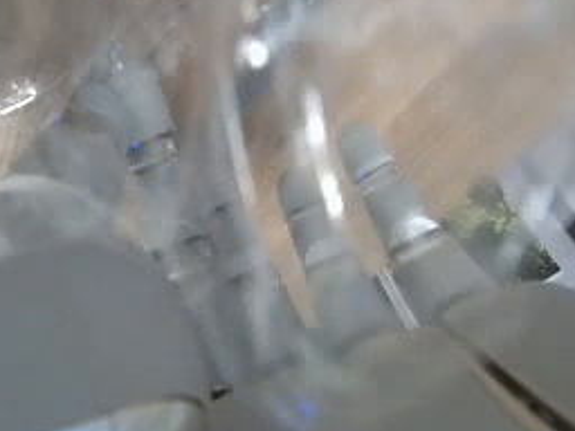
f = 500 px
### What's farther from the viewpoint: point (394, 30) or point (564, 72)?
Point (564, 72).

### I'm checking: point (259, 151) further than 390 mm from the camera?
No.

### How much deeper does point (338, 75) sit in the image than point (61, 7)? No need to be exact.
About 81 mm.

